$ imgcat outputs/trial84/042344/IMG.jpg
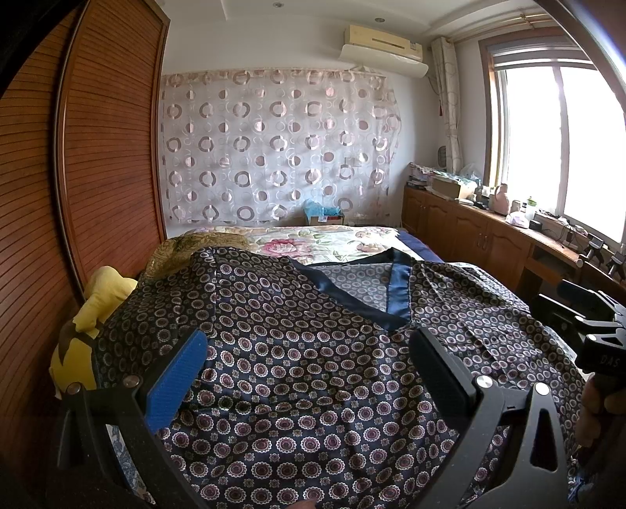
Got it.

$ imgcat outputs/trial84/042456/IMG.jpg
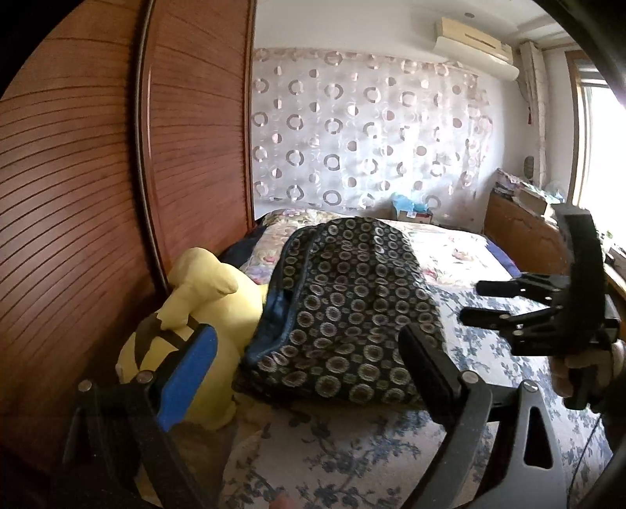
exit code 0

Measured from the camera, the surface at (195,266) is 0.44 meters away.
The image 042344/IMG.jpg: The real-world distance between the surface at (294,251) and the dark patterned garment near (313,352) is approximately 0.92 meters.
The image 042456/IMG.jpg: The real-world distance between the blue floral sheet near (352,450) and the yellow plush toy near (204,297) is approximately 0.34 meters.
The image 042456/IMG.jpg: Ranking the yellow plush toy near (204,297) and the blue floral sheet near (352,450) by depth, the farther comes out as the yellow plush toy.
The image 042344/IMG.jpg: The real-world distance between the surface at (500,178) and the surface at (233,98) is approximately 2.36 meters.
